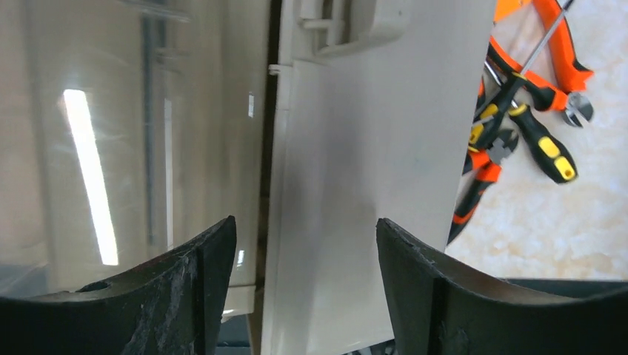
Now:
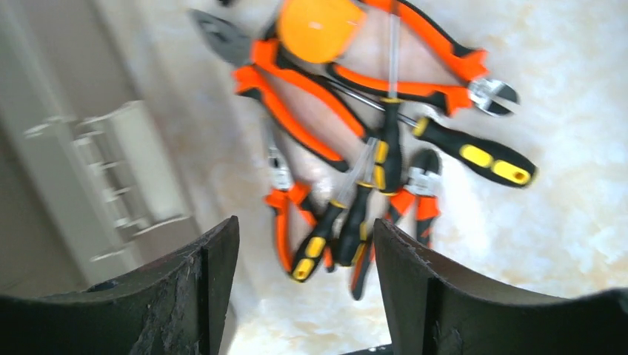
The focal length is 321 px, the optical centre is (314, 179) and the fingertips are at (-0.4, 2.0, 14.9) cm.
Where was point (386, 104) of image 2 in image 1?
[513, 78]
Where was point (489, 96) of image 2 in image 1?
[575, 108]
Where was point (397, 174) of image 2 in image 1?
[490, 136]
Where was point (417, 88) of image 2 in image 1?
[535, 79]
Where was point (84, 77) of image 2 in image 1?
out of view
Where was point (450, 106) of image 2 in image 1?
[553, 103]
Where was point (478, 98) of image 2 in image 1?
[569, 106]
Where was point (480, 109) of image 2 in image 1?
[566, 115]
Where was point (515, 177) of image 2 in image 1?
[565, 173]
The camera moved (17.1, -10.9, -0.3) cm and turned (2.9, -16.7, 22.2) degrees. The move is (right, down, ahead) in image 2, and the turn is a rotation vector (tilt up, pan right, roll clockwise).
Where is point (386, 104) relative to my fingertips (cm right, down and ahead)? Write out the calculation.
In image 1: (513, 78)
Lens distortion: small
With the camera's turn undone = (513, 78) rotated by (-2.9, 16.7, -22.2) degrees = (596, -29)
Shift in x = 596 − 386 = 210 px
Pixels from centre = 596 − 314 = 282 px
Depth = (focal length × move right − pixels from centre × move ahead) / shift = (321 × 17.1 − 282 × (-0.3)) / 210 = (5489.1 − (-84.6)) / 210 = 5573.7 / 210 = 26.5 cm
Right of the camera = (x − centre x) × depth / focal length = (386 − 314) × 26.5 / 321 = 5.9 cm
Down from the camera = (y − centre y) × depth / focal length = (104 − 179) × 26.5 / 321 = -6.2 cm
From the fingertips = (right, down, depth) − fingertips = (5.9, -6.2, 26.5) − (-0.4, 2.0, 14.9) = (6.3, -8.2, 11.6) cm
Is that point where the fingertips would close? no
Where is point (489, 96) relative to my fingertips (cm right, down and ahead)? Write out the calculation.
In image 1: (575, 108)
Lens distortion: small
With the camera's turn undone = (575, 108) rotated by (-2.9, 16.7, -22.2) degrees = (706, -41)
Shift in x = 706 − 489 = 217 px
Pixels from centre = 706 − 314 = 392 px
Depth = (focal length × move right − pixels from centre × move ahead) / shift = (321 × 17.1 − 392 × (-0.3)) / 217 = (5489.1 − (-117.6)) / 217 = 5606.7 / 217 = 25.8 cm
Right of the camera ≈ 14.2 cm
Down from the camera ≈ -6.8 cm
From the fingertips = (right, down, depth) − fingertips = (14.2, -6.8, 25.8) − (-0.4, 2.0, 14.9) = (14.6, -8.8, 10.9) cm
Is that point where the fingertips would close? no
